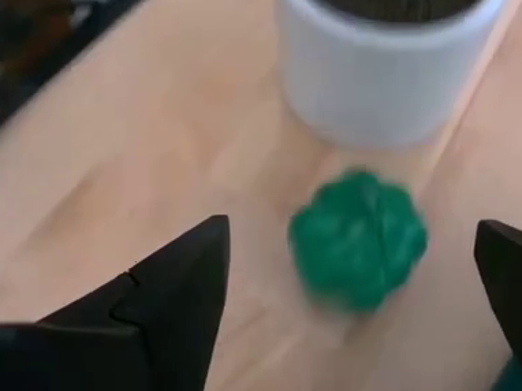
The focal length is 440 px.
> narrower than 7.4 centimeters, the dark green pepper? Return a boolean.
True
